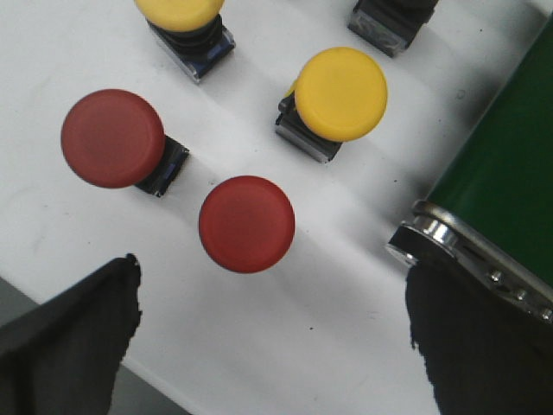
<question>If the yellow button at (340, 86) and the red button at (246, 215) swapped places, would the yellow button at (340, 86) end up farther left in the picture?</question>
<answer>Yes</answer>
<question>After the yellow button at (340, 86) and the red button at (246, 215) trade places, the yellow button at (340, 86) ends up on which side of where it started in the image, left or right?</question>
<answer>Left</answer>
